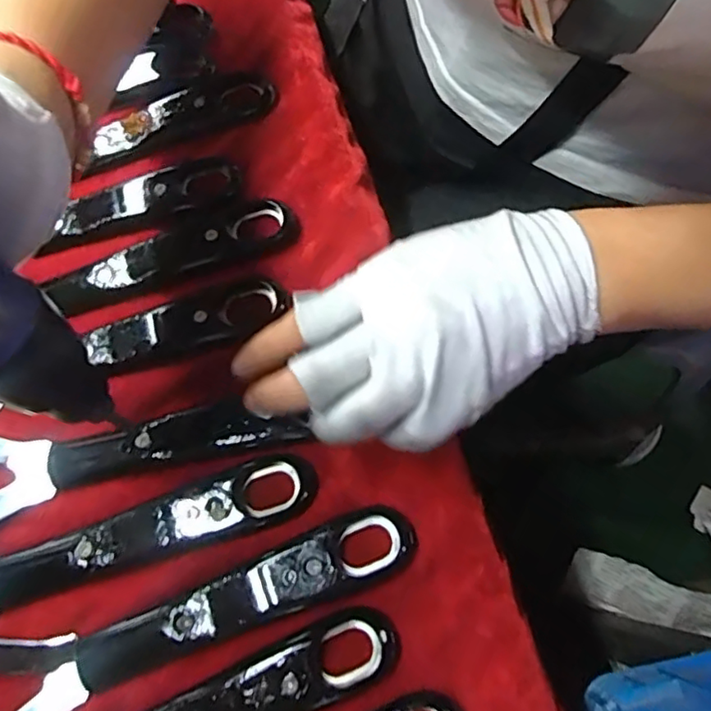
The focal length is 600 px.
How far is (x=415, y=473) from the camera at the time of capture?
279 millimetres

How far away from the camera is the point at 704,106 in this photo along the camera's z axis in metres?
0.307

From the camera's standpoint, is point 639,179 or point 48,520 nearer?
point 48,520

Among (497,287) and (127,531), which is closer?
(497,287)

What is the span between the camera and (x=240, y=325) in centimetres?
30.9

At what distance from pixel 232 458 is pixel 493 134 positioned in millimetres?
245

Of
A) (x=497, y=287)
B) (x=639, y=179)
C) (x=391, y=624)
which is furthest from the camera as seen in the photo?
(x=639, y=179)

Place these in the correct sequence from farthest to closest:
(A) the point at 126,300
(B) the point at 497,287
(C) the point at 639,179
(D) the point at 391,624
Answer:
(C) the point at 639,179, (A) the point at 126,300, (D) the point at 391,624, (B) the point at 497,287

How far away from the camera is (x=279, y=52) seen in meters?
0.366

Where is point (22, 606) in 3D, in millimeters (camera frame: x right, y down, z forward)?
(-149, 112, 268)

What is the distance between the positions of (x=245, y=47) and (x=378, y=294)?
0.231 m

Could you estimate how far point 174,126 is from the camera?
0.348 metres

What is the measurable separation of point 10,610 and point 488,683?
212mm

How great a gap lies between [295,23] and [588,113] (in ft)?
0.621

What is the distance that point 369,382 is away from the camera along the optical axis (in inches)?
8.62

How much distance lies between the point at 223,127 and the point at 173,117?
0.097ft

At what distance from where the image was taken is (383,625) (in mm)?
257

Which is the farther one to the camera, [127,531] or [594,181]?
[594,181]

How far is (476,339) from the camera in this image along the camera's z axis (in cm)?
22.2

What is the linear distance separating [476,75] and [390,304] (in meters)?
0.197

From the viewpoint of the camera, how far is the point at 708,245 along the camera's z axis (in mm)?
241

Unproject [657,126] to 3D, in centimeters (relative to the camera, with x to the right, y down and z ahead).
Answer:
(16.3, -12.4, 32.4)

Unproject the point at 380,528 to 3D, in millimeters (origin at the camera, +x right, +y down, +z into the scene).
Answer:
(11, 78, 270)
